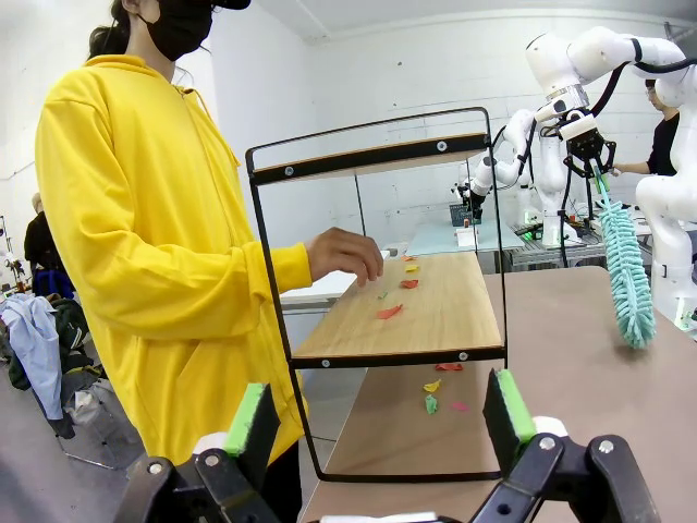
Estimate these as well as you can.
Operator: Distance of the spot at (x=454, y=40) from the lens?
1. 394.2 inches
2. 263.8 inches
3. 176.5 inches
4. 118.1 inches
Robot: 4. 118.1 inches
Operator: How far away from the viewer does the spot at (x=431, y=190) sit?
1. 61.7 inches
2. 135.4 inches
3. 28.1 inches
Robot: 2. 135.4 inches
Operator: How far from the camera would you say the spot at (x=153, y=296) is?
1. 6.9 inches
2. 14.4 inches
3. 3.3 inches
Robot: 2. 14.4 inches
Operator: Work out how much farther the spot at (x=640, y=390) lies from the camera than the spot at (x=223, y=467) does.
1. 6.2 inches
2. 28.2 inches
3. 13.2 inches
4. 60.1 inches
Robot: 3. 13.2 inches
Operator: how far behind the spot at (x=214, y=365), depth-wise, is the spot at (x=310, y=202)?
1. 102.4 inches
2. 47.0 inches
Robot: 1. 102.4 inches
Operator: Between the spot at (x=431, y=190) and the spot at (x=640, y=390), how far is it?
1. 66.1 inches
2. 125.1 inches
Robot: 2. 125.1 inches
